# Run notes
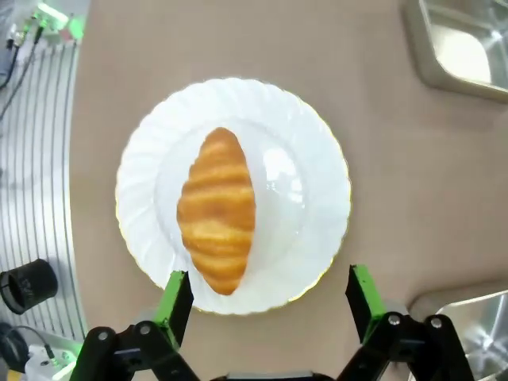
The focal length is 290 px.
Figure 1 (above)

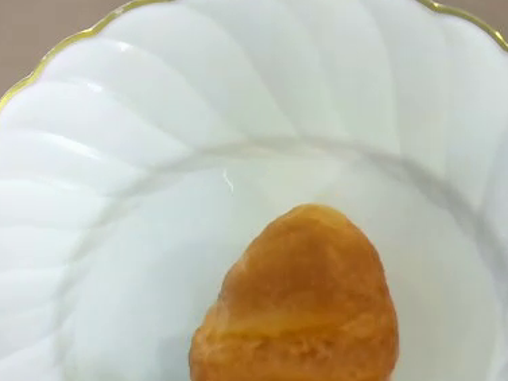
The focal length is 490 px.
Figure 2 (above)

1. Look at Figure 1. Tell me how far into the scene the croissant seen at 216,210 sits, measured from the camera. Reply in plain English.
Maybe 22.2 cm.
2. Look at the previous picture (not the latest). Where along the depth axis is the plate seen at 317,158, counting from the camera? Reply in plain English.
I'd say 25.4 cm.
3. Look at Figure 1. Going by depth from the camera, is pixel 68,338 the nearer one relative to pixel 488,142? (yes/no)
No.
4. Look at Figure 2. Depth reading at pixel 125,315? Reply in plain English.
About 13.3 cm from the camera.
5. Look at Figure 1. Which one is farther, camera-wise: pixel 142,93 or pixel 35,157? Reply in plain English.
Pixel 35,157, by depth.
